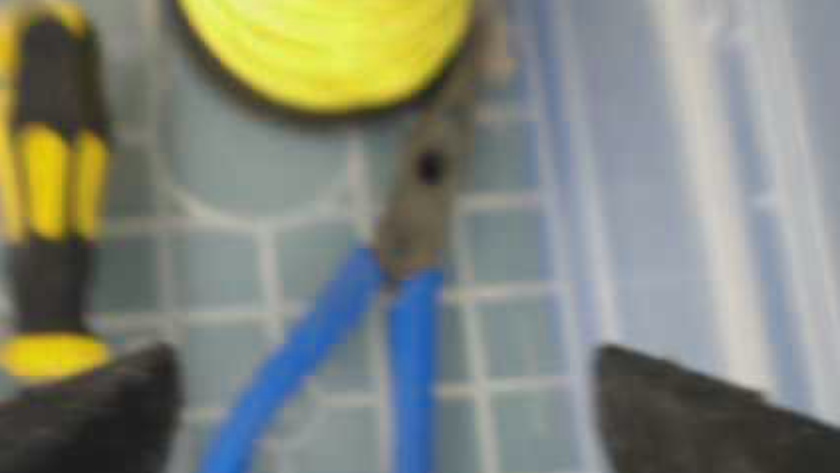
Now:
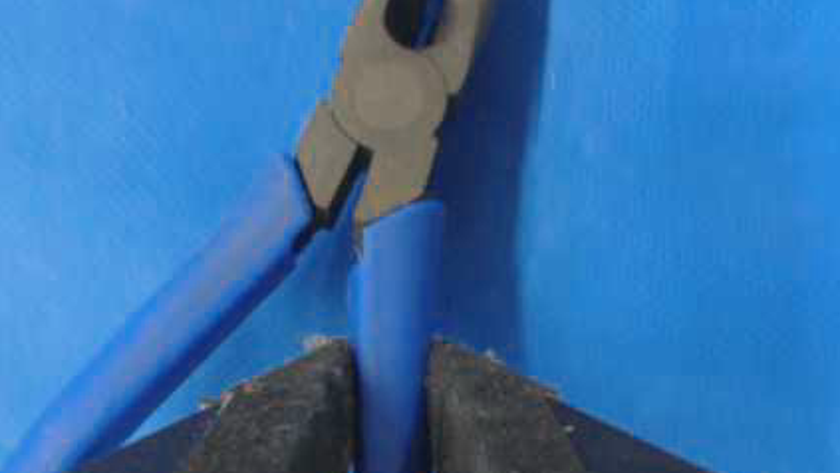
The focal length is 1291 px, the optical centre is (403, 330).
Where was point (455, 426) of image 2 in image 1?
on the gripper
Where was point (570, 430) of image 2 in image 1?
on the gripper
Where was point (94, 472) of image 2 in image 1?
on the gripper
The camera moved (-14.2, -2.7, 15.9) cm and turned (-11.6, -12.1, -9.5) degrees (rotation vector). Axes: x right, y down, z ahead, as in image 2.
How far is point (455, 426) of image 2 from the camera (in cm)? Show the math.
Match in image 1: it moves with the camera, so can't triangulate
Depth by eye ≈ 12.4 cm
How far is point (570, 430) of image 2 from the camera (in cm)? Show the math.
Match in image 1: it moves with the camera, so can't triangulate
Depth by eye ≈ 11.3 cm
